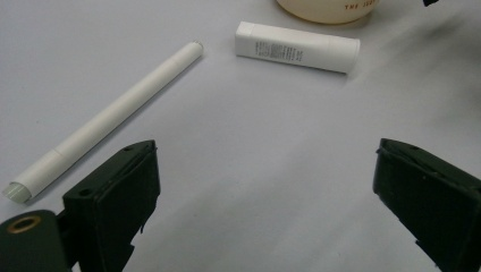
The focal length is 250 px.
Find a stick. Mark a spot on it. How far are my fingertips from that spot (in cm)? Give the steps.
Where the fingertips would meet: pixel (261, 152), depth ≈ 11.4 cm
Stick: pixel (107, 121), depth ≈ 14.7 cm
Ahead = object depth - fingertip depth = 14.7 - 11.4 = 3.3 cm
Right of the fingertips ≈ -9.0 cm
Down from the fingertips ≈ -1.6 cm
Distance = √(ahead² + right² + down²) = √(3.3² + (-9.0)² + (-1.6)²) = 9.7 cm
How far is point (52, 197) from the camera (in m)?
0.130
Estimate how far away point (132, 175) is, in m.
0.073
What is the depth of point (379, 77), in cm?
18.8
